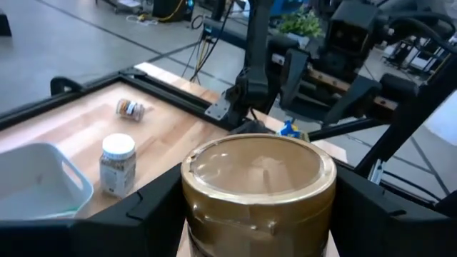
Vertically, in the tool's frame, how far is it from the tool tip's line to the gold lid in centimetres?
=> up by 1.2
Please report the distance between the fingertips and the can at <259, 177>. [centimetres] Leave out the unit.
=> 2.8
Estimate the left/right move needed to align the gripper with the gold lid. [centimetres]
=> left by 0.4
